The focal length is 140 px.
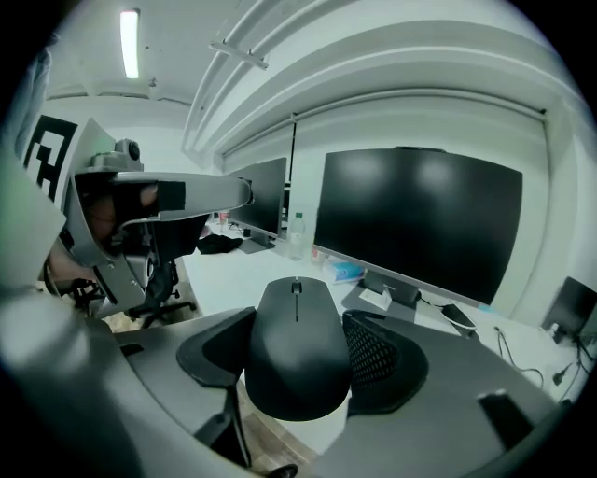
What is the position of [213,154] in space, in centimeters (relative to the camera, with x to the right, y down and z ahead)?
(-140.9, -141.0, 188.1)

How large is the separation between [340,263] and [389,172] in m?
0.327

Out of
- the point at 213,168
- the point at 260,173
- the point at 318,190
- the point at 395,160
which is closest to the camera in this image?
the point at 395,160

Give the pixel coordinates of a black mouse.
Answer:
(297,344)

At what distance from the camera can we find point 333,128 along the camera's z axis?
2.619 feet

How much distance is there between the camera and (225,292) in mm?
378

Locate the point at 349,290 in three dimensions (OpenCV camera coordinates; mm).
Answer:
(165, 165, 436)

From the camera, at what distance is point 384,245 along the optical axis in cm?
32.0

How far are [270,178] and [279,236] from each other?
9.42 inches

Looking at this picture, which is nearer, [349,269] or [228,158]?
[349,269]

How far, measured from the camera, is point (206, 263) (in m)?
0.527

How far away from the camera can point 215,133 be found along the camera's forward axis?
1.529 metres

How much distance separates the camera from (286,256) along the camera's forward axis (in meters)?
0.677

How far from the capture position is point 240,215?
2.515 ft

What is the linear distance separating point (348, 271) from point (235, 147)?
215.6 centimetres

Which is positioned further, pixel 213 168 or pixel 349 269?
pixel 213 168

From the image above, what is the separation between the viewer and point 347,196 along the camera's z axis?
372mm

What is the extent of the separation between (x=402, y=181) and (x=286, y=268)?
0.481m
